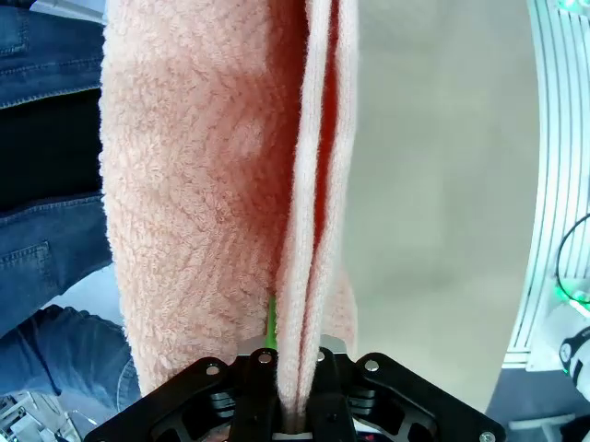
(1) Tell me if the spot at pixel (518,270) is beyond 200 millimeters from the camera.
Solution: yes
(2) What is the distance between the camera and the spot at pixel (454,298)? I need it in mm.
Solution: 507 millimeters
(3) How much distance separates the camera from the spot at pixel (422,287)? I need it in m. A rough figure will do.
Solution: 0.52 meters
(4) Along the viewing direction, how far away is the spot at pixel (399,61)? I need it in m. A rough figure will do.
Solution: 0.45 meters
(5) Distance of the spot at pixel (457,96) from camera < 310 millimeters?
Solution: no
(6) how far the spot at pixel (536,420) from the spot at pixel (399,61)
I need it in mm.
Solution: 2271 millimeters
